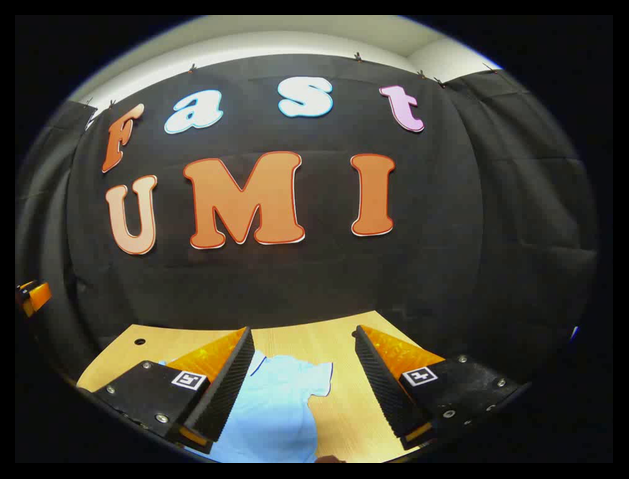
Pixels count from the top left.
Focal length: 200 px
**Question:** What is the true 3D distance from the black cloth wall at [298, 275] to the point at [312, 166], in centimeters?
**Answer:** approx. 39.4 centimeters

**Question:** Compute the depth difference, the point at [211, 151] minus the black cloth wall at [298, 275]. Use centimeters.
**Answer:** approx. -15.4 centimeters

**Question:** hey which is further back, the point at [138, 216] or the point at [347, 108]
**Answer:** the point at [347, 108]

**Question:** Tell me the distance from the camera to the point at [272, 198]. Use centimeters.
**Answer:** approx. 55.4 centimeters

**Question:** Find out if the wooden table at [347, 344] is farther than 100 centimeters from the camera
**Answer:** no

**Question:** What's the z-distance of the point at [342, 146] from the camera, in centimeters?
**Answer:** approx. 58.0 centimeters

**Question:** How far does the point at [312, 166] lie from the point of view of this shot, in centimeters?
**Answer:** approx. 56.8 centimeters

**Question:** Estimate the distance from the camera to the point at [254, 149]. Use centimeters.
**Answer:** approx. 51.5 centimeters

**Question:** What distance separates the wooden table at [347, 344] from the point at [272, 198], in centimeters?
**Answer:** approx. 55.2 centimeters

